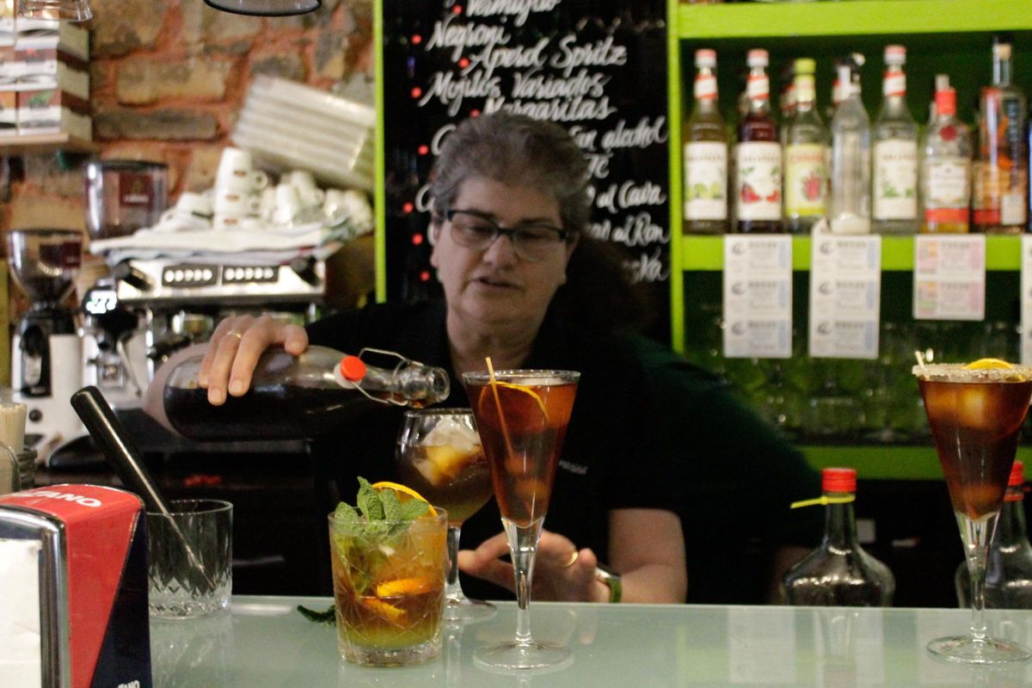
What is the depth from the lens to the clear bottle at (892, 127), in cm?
219.3
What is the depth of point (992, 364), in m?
0.90
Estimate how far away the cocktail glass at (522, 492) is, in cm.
89.1
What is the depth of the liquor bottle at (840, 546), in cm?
114.6
